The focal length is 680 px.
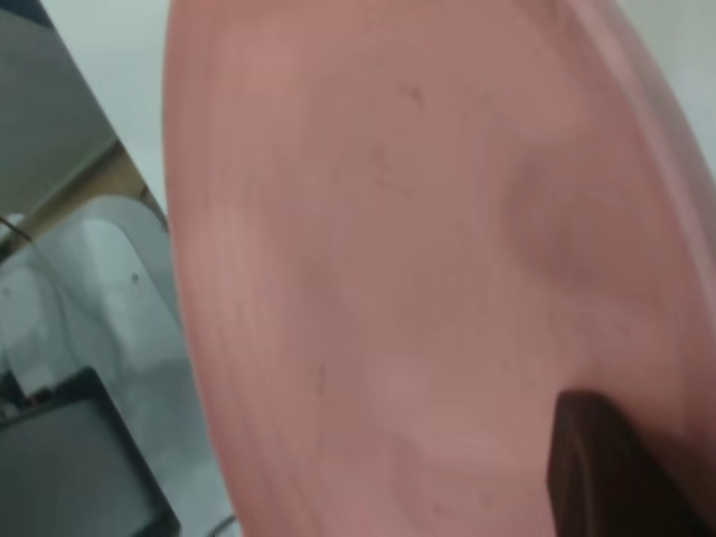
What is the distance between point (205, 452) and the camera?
69.1 cm

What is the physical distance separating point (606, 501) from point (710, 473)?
2.9 cm

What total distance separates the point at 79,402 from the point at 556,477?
641 millimetres

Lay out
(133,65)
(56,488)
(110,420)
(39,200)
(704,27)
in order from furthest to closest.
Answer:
(39,200), (110,420), (56,488), (133,65), (704,27)

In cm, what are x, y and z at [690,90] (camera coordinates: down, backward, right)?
(-7.4, -27.5, 13.5)

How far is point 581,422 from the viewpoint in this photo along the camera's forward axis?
0.363 feet

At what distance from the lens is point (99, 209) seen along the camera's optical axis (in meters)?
0.72

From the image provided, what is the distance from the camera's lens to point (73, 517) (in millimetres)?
603

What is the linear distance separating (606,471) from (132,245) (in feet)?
2.18

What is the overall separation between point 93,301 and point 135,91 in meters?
0.43

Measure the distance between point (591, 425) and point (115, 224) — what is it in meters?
0.67

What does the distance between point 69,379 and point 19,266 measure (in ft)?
0.45

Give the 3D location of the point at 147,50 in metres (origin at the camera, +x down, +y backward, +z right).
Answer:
(-0.109, -0.336, -0.100)

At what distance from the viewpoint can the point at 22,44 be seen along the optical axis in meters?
0.96

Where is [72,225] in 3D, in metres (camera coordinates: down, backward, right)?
(-0.052, -0.724, -0.295)

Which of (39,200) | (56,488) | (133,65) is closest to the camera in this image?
(133,65)

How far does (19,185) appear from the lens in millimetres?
1242

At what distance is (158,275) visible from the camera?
27.61 inches

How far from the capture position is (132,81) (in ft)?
1.11

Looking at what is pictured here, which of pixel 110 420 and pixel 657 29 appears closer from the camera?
pixel 657 29

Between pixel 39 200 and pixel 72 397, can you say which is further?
pixel 39 200

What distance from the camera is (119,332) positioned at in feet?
2.34

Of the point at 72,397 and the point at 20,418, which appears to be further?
the point at 72,397
